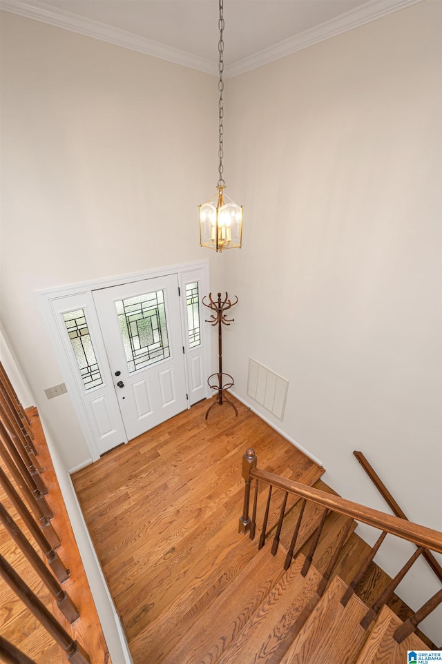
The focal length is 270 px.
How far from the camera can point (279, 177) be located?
2586mm

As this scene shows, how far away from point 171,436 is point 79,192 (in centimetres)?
288

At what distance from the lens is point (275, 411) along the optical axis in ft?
11.5

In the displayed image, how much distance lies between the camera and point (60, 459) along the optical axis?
2.66 meters

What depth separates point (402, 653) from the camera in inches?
53.8

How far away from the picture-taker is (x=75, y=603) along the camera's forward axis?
1.09m

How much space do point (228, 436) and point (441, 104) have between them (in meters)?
3.53

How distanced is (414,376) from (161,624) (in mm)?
2572

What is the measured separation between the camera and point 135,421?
11.3 ft

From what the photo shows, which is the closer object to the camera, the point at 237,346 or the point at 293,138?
the point at 293,138

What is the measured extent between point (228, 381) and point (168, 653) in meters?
2.83

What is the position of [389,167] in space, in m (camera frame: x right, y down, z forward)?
(1.16, -1.13, 1.86)

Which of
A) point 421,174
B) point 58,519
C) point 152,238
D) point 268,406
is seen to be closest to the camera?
point 58,519

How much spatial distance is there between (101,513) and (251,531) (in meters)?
1.49

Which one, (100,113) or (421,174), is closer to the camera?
(421,174)

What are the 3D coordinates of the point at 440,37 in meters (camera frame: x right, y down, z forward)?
(1.23, -1.66, 1.53)

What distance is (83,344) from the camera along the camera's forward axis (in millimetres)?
2730

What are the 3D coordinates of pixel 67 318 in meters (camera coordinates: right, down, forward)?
(-1.44, -0.13, 2.55)

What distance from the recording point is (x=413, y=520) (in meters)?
2.29

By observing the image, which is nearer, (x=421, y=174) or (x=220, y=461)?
(x=421, y=174)

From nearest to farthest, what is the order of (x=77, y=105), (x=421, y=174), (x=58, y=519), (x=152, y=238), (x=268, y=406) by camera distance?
(x=58, y=519) → (x=421, y=174) → (x=77, y=105) → (x=152, y=238) → (x=268, y=406)

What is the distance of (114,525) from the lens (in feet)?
8.54

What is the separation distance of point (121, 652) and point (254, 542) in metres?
1.20
